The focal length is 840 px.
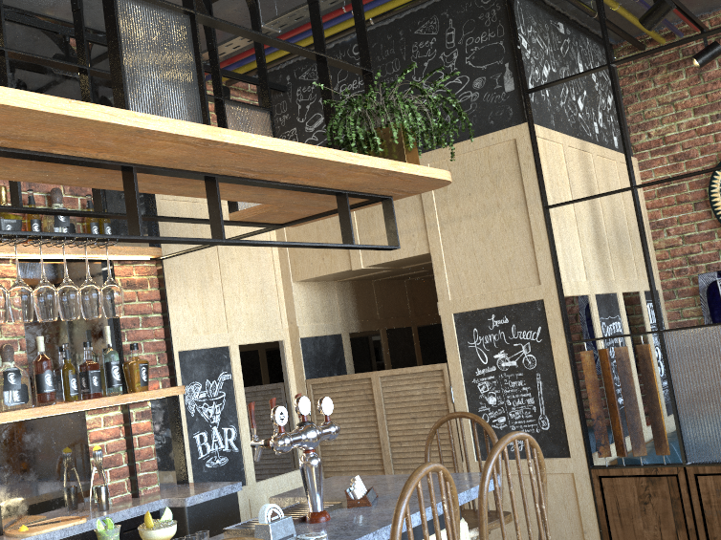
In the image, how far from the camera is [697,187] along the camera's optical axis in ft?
18.2

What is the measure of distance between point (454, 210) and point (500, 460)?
1.41 m

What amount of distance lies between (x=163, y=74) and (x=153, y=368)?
6.59 feet

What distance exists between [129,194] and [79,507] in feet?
6.33

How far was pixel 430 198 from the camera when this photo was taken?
4571mm

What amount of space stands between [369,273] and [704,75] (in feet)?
8.04

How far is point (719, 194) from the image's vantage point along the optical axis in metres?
5.44

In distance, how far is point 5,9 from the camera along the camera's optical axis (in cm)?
377

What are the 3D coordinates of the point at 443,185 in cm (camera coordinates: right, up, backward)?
(33, 34, -348)

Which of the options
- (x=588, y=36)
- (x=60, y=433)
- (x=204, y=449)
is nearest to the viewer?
(x=60, y=433)

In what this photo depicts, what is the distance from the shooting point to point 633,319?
5.10 meters

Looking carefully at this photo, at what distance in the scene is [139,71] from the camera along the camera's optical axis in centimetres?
248

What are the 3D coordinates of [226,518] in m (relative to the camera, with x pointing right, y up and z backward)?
(-0.63, -1.17, -3.92)

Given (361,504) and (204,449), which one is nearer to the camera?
(361,504)

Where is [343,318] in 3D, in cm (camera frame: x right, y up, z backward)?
(-11, -32, -547)

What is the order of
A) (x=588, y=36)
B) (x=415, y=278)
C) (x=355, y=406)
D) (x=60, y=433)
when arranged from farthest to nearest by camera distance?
(x=415, y=278) → (x=588, y=36) → (x=355, y=406) → (x=60, y=433)

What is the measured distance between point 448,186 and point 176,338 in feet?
5.39

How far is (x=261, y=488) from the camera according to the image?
468 cm

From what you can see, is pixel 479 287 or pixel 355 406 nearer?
pixel 479 287

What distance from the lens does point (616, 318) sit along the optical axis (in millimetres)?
4846

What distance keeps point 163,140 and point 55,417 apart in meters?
1.97

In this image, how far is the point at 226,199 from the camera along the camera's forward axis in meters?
3.07

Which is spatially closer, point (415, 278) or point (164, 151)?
point (164, 151)
